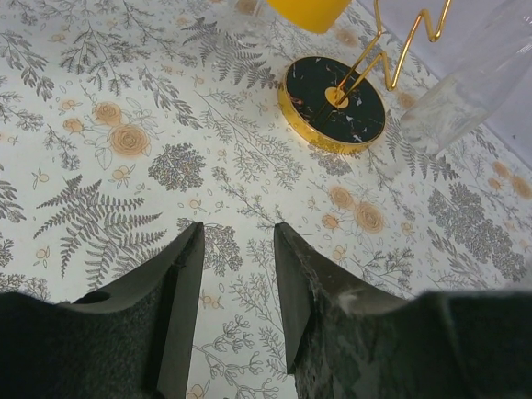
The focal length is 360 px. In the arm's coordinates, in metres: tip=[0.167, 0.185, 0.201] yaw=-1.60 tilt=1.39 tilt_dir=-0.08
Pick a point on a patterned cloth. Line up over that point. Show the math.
Patterned cloth: at (97, 131)
Where the gripper would land: (177, 309)
Error right in the image ≈ -0.099 m
Error up in the image ≈ 0.172 m
Image right, in the arm's axes = (cos(yaw), sin(yaw)) = (cos(-1.60), sin(-1.60)) = (-0.029, -1.000)
Image up, in the arm's axes = (-sin(yaw), cos(yaw)) = (1.000, -0.029)
Move = error right × image right + error up × image up = -0.099 × (-0.029, -1.000) + 0.172 × (1.000, -0.029) = (0.175, 0.094) m
New position = tip + move = (0.167, 0.185) + (0.175, 0.094) = (0.342, 0.279) m
Distance to move = √(0.175² + 0.094²) = 0.199 m
Lined up already (within 0.02 m)? 0.199 ≥ 0.02, so no
